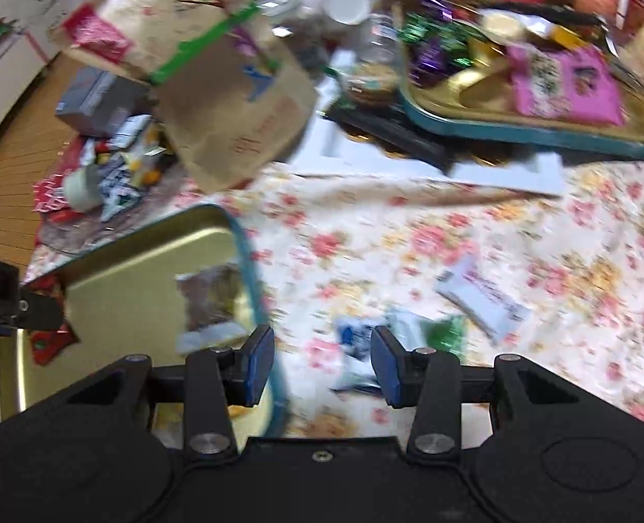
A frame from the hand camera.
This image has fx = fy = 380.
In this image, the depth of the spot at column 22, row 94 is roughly 137 cm.
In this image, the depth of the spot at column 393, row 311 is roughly 22 cm.
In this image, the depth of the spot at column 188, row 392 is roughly 7 cm.
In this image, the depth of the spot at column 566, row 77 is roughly 24 cm.
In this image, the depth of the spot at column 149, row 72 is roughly 26 cm.
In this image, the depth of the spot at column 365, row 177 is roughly 29 cm.
